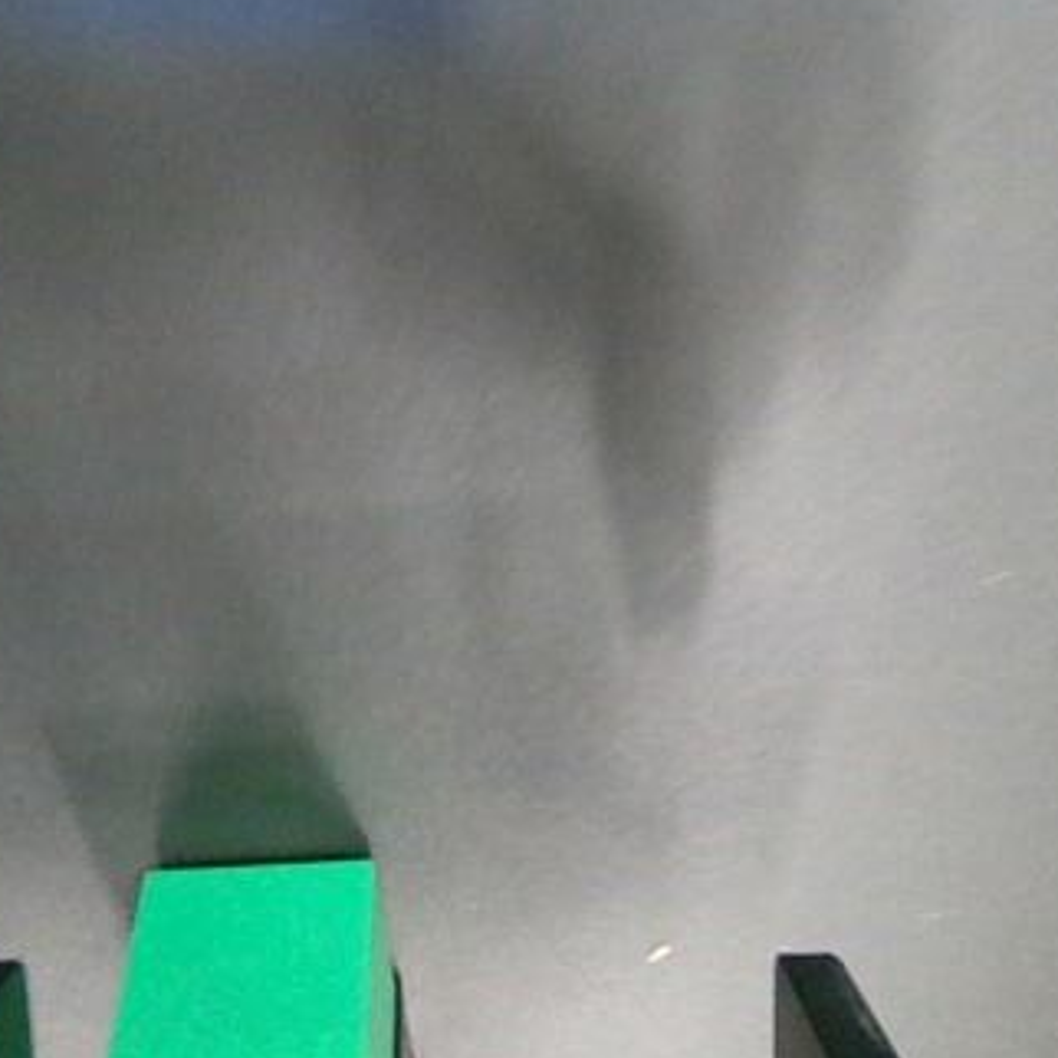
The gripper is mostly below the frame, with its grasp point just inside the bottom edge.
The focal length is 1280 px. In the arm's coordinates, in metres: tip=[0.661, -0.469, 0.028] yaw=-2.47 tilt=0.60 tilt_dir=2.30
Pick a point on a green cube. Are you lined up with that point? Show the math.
Green cube: pixel (248, 1023)
Where the gripper would land if lowered vertically: (406, 831)
Offset right in the image: about -0.020 m
Offset up in the image: about 0.001 m
Image right, in the arm's axes = (cos(yaw), sin(yaw)) = (cos(-2.47), sin(-2.47)) = (-0.783, -0.622)
Image up, in the arm's axes = (-sin(yaw), cos(yaw)) = (0.622, -0.783)
Move = offset right * image right + offset up * image up = -0.020 * (-0.783, -0.622) + 0.001 * (0.622, -0.783) = (0.016, 0.012) m
Goal = tip + move = (0.661, -0.469) + (0.016, 0.012) = (0.677, -0.457) m
Distance to move = sqrt(0.016^2 + 0.012^2) = 0.02000 m
Lined up (within 0.02 m)? 0.02000 >= 0.02, so no
